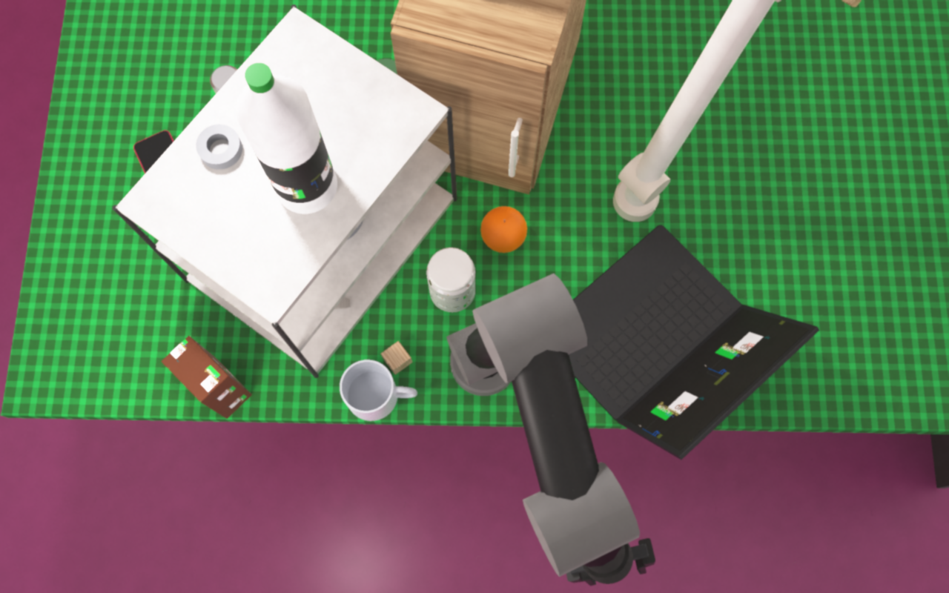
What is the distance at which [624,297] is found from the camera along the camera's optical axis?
5.444 feet

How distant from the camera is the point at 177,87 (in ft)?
5.876

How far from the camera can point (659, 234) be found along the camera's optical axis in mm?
1692

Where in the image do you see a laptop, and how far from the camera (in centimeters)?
[675, 345], 163.5 centimeters

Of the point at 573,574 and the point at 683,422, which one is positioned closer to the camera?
the point at 573,574

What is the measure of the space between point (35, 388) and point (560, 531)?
1071mm

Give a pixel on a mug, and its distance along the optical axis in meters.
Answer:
(371, 390), 1.623 meters

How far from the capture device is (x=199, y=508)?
7.955 feet

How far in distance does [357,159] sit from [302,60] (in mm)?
182

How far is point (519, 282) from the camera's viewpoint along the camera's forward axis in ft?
5.513

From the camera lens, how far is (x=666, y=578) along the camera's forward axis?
237.2cm

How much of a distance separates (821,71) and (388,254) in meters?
0.882

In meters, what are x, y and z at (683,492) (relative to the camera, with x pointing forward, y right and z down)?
(2.430, 0.530, 0.498)

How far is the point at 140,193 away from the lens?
1.357 m

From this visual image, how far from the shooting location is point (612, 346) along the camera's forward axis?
1.634 meters

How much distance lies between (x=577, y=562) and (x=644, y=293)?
0.763 m

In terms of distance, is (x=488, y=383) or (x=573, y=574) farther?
(x=488, y=383)

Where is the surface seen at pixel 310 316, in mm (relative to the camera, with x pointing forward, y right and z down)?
(1478, -254, 30)

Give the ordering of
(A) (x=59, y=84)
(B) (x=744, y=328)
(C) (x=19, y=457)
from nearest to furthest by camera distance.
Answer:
(B) (x=744, y=328), (A) (x=59, y=84), (C) (x=19, y=457)
